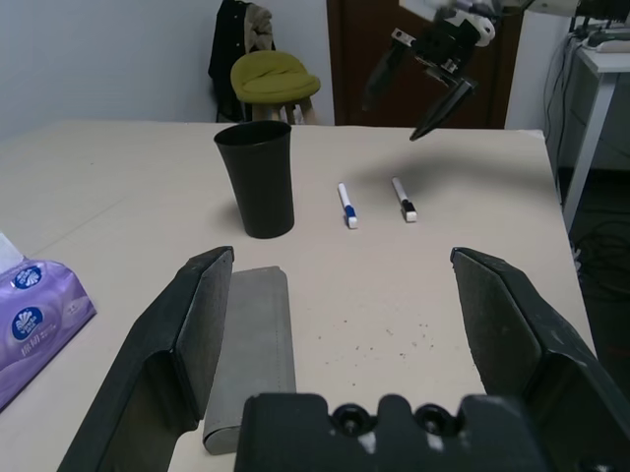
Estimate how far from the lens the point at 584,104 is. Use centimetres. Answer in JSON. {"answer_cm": 178.0}
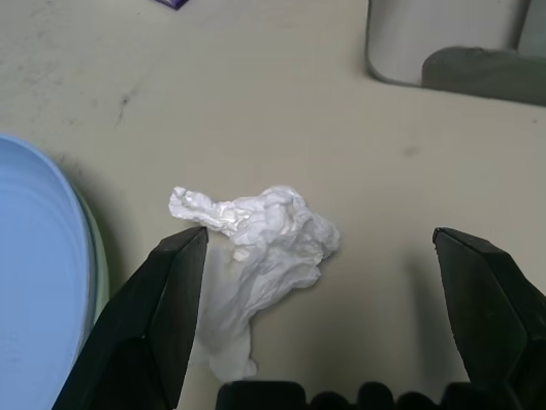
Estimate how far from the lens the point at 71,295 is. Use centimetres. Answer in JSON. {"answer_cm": 17.0}
